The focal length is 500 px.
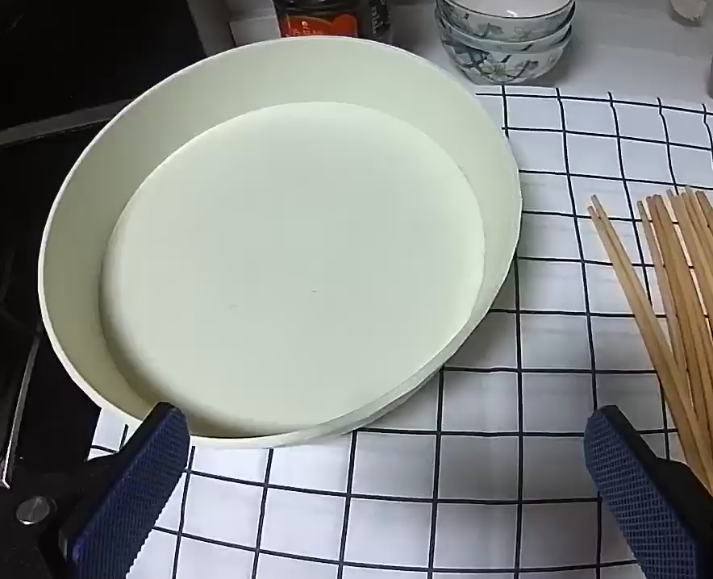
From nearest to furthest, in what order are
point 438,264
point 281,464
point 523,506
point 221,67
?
point 523,506
point 281,464
point 438,264
point 221,67

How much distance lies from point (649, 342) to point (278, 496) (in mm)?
243

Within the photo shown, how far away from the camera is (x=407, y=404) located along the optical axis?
0.278 meters

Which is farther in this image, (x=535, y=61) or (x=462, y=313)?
(x=535, y=61)

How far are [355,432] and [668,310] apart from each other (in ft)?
0.711

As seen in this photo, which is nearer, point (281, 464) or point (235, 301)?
point (281, 464)

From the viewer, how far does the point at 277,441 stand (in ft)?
0.640

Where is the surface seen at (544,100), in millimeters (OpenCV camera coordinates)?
(152, -154, 364)

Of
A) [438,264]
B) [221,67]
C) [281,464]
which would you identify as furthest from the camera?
[221,67]

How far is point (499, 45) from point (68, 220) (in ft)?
1.102

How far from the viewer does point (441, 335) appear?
272mm

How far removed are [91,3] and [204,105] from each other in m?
0.160

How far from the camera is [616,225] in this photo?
320 mm

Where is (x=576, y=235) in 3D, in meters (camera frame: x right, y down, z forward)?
(0.152, -0.036, 0.318)

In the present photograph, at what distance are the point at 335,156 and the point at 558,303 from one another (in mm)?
183

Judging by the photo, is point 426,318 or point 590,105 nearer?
point 426,318

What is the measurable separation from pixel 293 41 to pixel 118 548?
346 millimetres

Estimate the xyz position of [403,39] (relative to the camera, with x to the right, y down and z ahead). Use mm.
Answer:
(44, -244, 440)

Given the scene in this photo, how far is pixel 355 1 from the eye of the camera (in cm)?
33.0

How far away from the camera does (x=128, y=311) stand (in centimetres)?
30.1

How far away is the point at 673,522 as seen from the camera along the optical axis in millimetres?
62

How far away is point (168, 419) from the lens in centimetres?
9.9

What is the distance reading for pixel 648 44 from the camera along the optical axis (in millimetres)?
414
